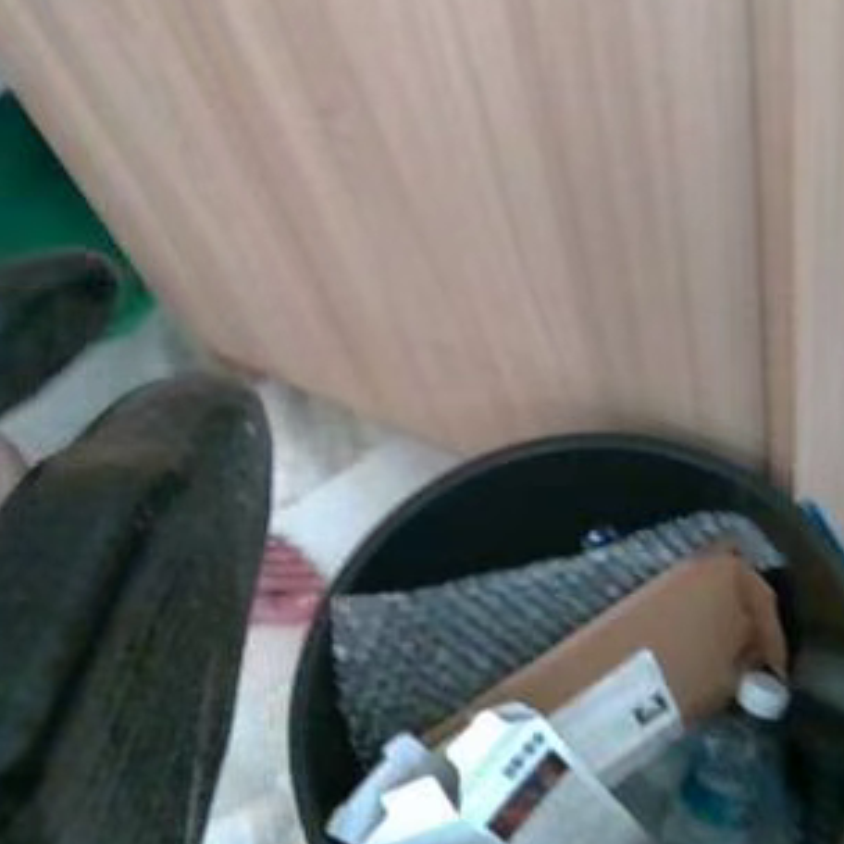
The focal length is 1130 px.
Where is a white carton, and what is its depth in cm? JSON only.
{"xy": [503, 834], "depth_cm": 51.6}
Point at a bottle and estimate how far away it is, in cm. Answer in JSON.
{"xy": [731, 823], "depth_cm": 62.1}
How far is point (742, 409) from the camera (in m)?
0.580
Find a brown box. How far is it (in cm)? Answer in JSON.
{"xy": [706, 614], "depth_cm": 61.1}
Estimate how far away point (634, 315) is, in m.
0.569
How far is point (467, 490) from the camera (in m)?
0.604
